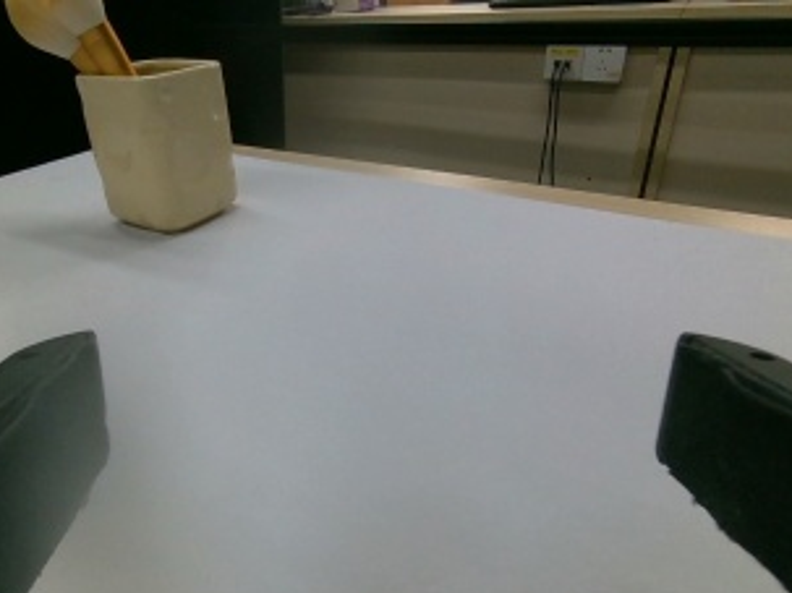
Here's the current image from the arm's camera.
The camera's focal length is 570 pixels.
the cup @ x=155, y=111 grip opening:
9.9 cm
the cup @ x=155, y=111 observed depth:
36.7 cm
